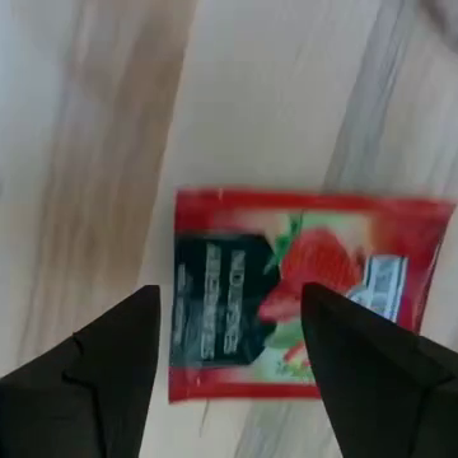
- The red strawberry sachet: nearer than 41 mm to the end effector's fingertips?
- Yes
